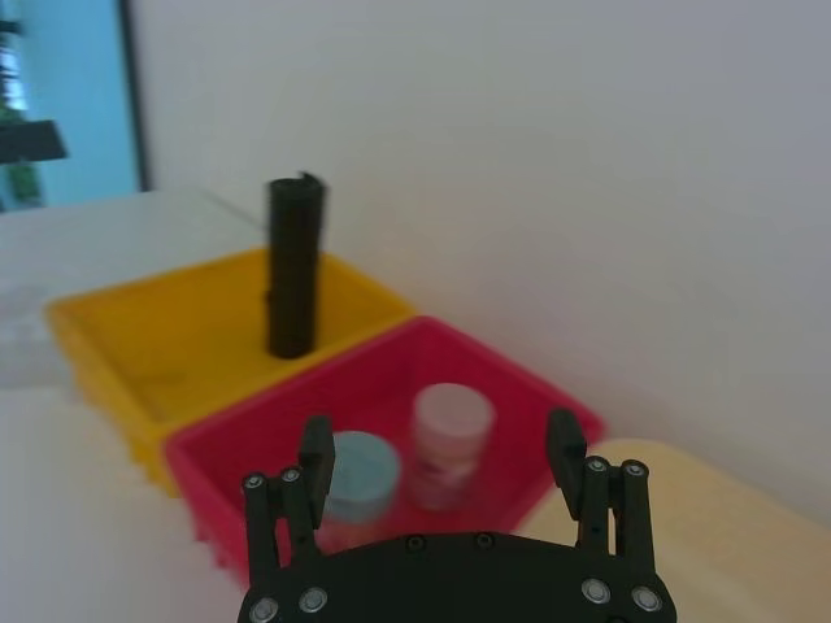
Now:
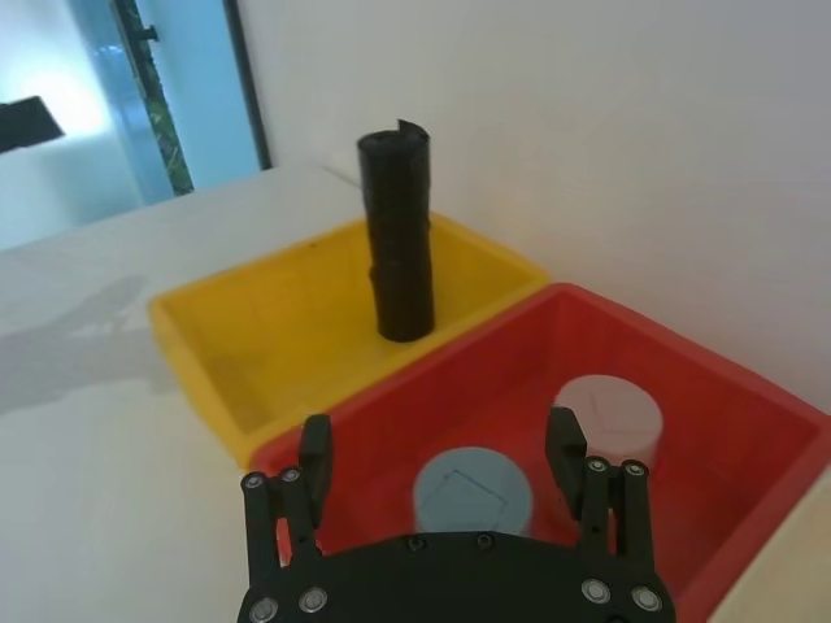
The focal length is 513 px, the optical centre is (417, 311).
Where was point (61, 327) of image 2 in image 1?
out of view
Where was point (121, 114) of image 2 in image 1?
out of view
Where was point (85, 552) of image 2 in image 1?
out of view
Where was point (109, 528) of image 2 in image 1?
out of view
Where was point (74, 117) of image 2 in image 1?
out of view
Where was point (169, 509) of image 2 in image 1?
out of view
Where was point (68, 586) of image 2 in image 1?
out of view
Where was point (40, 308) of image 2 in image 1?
out of view
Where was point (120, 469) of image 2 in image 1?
out of view
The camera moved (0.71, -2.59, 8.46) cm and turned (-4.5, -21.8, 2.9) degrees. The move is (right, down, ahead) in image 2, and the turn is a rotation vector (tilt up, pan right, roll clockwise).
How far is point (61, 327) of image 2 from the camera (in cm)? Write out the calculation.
In image 1: out of view, so can't triangulate
Depth ≈ 45.8 cm
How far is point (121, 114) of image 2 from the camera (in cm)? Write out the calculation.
In image 1: out of view, so can't triangulate
Depth ≈ 142.5 cm
